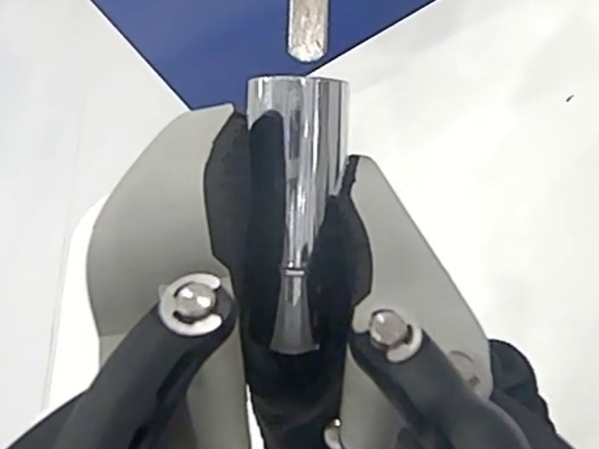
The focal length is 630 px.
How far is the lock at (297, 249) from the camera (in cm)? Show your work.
Real size ≈ 4.8 cm
Edges: (297, 76), (297, 354)
Size in pixels = 354 - 76 = 278 px
Distance = focal length · real size / size in pixels = 630 · 4.8 / 278 = 10.9 cm
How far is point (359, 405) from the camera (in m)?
0.086
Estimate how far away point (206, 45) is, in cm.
69.5
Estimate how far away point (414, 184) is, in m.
0.488
